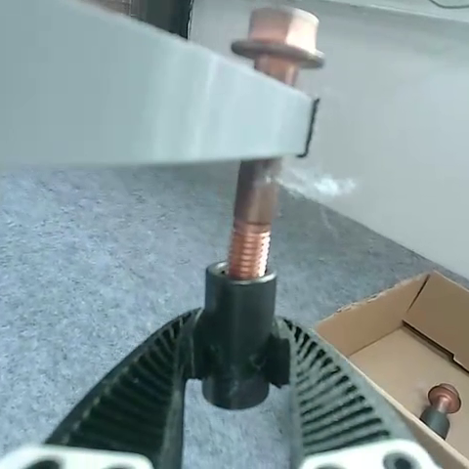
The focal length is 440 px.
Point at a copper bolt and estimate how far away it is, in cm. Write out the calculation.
Location: (444, 396)
Opposite edges: (428, 398), (459, 398)
Span in pixels = 459 - 428 = 31 px
Real span ~ 1.9 cm
Depth = focal length * real span / span in pixels = 440 * 1.9 / 31 = 27.0 cm
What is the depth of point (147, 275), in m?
0.383
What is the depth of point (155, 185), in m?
0.562
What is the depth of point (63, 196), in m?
0.487
